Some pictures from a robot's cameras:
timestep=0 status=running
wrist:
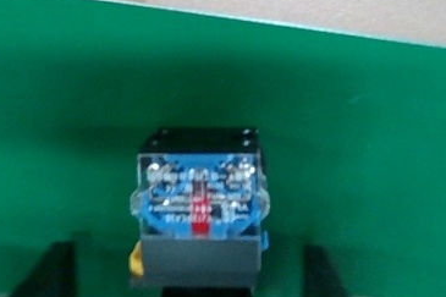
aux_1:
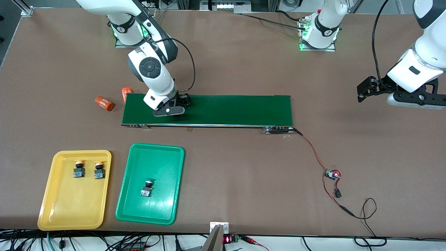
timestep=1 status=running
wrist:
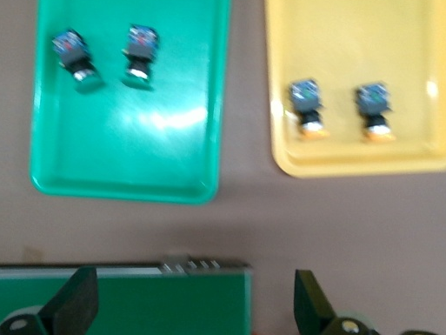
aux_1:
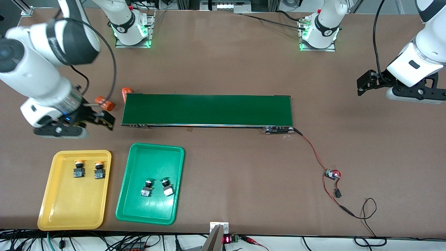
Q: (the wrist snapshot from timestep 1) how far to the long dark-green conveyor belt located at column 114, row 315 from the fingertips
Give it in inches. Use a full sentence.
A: The straight-line distance between the gripper tips and the long dark-green conveyor belt located at column 114, row 315 is 12.2 inches.
